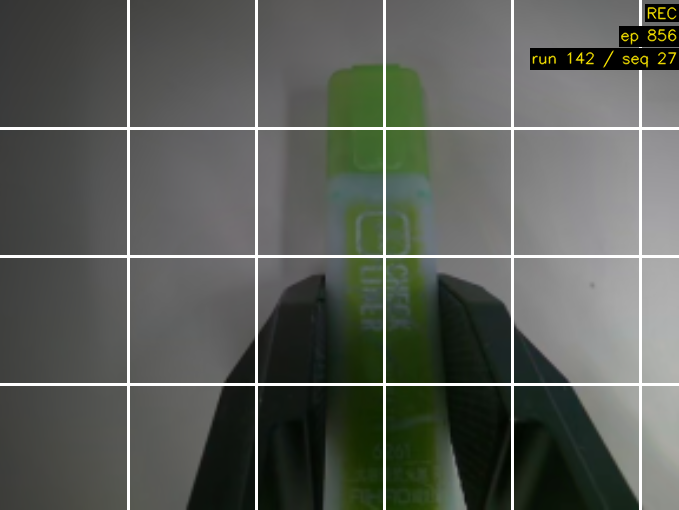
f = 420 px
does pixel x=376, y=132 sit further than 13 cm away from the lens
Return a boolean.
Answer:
False
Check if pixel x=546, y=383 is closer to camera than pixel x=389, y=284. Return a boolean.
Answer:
True
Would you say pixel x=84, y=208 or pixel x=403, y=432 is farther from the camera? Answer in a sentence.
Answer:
Of pixel x=84, y=208 and pixel x=403, y=432, the one farther from the camera is pixel x=84, y=208.
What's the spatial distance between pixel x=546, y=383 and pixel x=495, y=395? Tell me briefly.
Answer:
As the crow flies, pixel x=546, y=383 to pixel x=495, y=395 is 0.9 cm.
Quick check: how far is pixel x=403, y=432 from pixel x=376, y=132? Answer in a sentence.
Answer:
Pixel x=376, y=132 lies at a distance from pixel x=403, y=432 of about 6.1 cm.
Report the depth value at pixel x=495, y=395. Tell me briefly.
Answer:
Along the camera's viewing axis, pixel x=495, y=395 is 6.0 cm out.
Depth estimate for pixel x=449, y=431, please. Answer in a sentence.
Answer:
From where the picture was taken, pixel x=449, y=431 is about 7.8 cm away.
